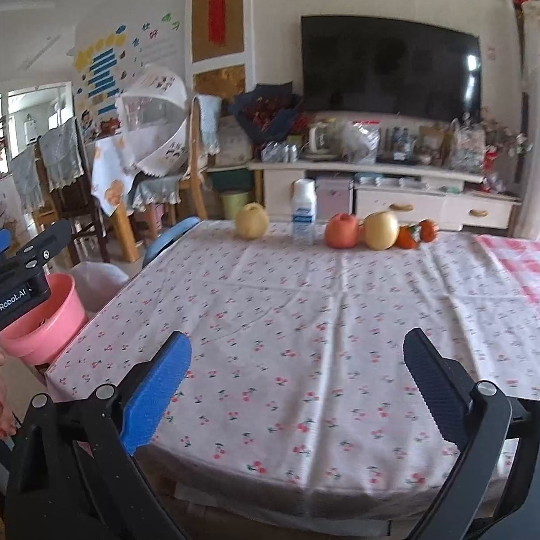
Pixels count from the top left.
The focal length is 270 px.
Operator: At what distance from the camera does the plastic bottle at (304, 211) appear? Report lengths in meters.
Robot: Roughly 0.558 m.
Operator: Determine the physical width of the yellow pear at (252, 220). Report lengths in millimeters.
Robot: Roughly 80 mm.
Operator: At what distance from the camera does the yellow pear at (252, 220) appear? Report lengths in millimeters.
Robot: Roughly 597 mm.
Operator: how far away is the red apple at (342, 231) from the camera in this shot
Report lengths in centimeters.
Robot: Roughly 54.5 cm.
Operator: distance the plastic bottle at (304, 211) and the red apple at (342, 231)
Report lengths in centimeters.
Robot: Roughly 8.9 cm.
